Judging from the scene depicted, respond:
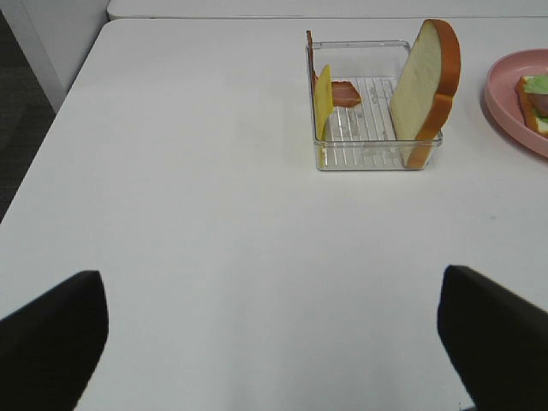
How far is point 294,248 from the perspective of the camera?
1.347 feet

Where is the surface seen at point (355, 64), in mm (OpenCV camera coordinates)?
(114, -167, 579)

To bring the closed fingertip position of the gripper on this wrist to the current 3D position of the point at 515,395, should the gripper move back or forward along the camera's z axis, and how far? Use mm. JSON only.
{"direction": "back", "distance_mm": 32}

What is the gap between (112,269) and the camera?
397mm

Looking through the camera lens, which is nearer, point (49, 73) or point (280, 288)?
point (280, 288)

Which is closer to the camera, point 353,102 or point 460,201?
point 460,201

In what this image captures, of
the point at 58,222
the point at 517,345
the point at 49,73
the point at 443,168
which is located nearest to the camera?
the point at 517,345

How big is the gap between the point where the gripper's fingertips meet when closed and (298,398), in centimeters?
24.2

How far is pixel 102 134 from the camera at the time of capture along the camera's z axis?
516 millimetres

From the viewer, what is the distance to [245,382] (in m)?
0.332

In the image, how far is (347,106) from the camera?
21.55 inches

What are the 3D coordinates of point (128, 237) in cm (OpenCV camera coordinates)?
(-14.3, 5.0, 42.0)

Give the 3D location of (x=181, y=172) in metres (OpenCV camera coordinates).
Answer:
(-0.103, -0.016, 0.476)

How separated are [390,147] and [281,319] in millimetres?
213

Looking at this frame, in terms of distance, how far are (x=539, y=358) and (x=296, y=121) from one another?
465 millimetres

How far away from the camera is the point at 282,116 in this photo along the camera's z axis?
1.766 feet

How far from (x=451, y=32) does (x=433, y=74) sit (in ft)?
0.136

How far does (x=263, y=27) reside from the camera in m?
0.671

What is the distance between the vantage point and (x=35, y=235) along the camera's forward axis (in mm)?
423

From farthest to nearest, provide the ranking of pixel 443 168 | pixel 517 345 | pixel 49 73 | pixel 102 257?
1. pixel 49 73
2. pixel 443 168
3. pixel 102 257
4. pixel 517 345

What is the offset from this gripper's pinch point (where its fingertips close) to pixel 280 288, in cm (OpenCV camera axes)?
(0.7, 6.0, 26.2)

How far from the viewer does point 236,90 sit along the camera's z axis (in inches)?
22.52

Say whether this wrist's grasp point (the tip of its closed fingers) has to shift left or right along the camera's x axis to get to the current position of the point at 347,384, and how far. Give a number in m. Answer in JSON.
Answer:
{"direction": "right", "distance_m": 0.058}

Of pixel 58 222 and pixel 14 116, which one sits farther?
pixel 14 116

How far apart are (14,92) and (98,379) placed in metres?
1.788

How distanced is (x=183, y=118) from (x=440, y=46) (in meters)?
0.305

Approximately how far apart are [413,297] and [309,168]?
178 millimetres
